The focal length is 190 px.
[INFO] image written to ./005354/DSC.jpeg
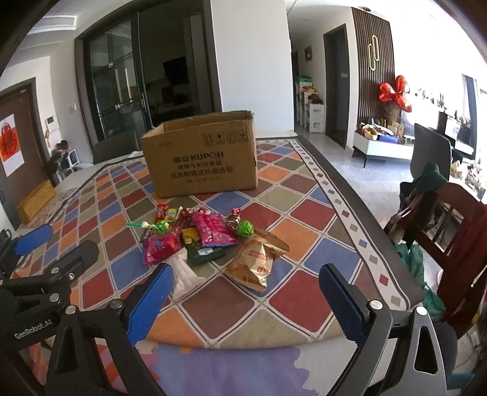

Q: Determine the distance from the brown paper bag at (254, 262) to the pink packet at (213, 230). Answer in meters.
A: 0.089 metres
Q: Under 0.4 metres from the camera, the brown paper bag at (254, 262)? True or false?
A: true
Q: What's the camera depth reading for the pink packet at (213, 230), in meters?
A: 0.274 metres
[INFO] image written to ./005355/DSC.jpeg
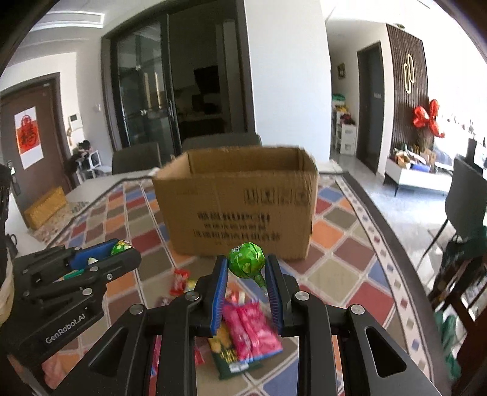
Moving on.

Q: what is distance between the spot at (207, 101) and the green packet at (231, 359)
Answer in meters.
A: 3.751 metres
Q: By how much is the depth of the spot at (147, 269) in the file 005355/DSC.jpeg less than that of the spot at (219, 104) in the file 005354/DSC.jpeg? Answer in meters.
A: 1.062 metres
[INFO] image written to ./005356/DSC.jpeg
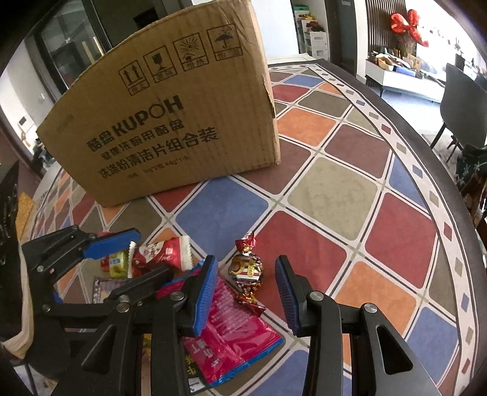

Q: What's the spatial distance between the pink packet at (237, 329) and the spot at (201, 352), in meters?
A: 0.028 metres
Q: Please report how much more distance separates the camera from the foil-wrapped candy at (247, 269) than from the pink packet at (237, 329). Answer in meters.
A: 0.022 metres
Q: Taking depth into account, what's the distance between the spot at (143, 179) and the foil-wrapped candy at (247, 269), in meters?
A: 0.135 metres
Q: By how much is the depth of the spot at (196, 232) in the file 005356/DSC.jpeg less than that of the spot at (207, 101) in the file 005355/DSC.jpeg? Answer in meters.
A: 2.932 metres
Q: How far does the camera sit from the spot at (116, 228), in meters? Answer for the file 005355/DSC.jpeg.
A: 0.414 metres
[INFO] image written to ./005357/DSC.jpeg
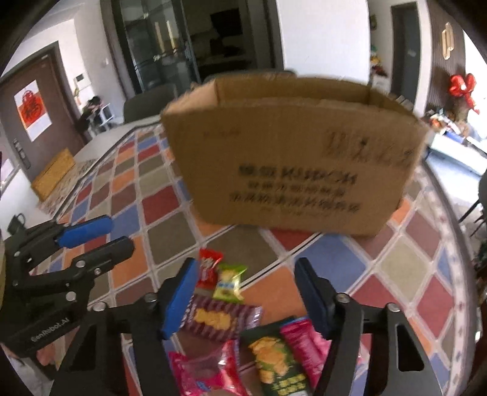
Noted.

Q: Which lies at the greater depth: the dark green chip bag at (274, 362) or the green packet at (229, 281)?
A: the green packet
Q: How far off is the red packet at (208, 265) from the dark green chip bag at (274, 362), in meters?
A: 0.119 metres
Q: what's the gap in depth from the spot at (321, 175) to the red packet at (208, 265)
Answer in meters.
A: 0.046 metres
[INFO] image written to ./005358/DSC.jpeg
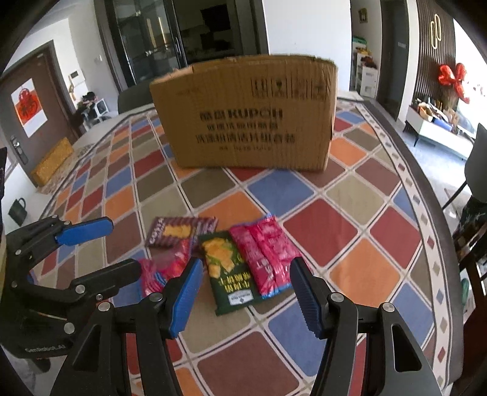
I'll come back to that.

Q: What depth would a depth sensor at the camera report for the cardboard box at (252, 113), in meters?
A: 0.198 metres
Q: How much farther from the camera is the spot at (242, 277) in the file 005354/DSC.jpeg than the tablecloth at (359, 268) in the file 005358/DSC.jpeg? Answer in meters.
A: 0.060 metres
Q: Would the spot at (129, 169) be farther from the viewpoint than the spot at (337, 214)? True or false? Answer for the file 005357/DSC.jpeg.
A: true
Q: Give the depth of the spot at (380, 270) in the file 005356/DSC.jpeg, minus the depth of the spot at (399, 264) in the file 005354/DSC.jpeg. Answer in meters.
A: -0.094 metres
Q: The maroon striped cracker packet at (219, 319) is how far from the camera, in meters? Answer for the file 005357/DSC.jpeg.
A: 0.157 metres
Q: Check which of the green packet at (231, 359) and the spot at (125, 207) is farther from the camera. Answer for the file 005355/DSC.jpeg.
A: the spot at (125, 207)
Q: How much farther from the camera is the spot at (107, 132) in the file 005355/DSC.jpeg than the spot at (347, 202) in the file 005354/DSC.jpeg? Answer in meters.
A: 1.160 metres
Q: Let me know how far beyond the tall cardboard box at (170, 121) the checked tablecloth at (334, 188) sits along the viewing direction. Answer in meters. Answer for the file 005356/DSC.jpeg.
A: 0.031 metres
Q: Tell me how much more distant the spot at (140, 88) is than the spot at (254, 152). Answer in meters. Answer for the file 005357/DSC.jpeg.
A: 1.225 metres
